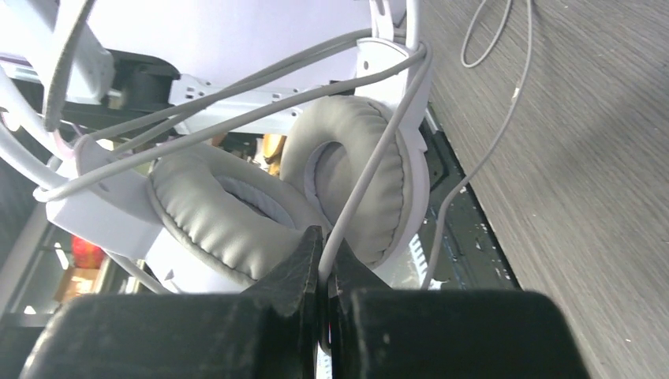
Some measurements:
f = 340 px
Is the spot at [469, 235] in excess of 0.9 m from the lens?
No.
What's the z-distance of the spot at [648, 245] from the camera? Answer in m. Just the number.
0.231
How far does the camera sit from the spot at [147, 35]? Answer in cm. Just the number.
64.5
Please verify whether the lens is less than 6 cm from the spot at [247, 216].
No.
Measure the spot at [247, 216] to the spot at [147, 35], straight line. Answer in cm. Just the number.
67.3
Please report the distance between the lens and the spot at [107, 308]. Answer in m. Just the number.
0.033
